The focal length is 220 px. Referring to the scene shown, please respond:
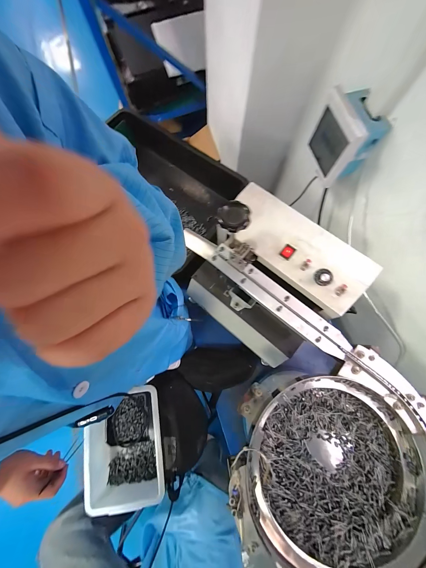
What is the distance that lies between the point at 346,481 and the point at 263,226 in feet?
1.83

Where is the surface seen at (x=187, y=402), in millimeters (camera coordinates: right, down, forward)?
(-73, 334, 635)

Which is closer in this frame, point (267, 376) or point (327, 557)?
point (327, 557)

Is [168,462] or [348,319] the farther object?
[348,319]

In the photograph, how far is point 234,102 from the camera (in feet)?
3.85

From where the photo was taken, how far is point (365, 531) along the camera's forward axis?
41.8cm

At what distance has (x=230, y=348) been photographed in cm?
74.4

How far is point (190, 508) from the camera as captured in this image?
62.1cm

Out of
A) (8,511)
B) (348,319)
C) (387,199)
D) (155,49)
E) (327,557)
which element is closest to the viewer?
(327,557)

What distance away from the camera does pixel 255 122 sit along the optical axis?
123.2cm

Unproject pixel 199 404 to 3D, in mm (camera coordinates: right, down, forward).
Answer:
(-38, 346, 645)

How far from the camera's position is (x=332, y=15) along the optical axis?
0.70m

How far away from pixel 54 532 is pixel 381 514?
80.3cm

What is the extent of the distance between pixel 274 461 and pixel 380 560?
0.21 metres

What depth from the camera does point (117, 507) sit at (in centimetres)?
55.9

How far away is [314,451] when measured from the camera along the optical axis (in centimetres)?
48.1

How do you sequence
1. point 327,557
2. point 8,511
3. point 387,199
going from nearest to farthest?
point 327,557
point 387,199
point 8,511

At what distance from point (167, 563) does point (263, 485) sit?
0.43 m

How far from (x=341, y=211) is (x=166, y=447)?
0.87 metres

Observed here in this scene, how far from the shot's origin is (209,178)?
0.85 metres

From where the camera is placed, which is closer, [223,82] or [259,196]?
[259,196]

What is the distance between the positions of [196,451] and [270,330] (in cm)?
41.1

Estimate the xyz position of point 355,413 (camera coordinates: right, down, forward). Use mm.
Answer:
(305, 278, 485)
